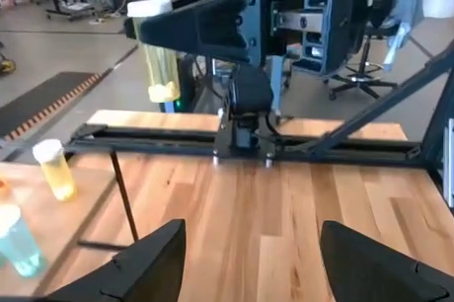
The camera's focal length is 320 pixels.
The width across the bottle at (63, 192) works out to 0.025m.
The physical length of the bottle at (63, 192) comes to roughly 0.065m.
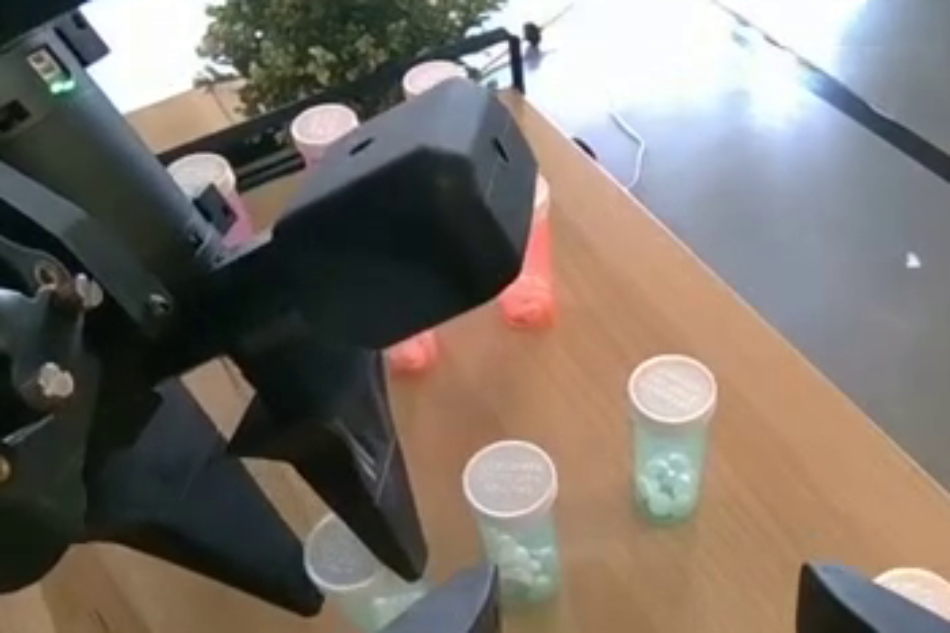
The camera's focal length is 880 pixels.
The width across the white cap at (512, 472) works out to 0.026m.
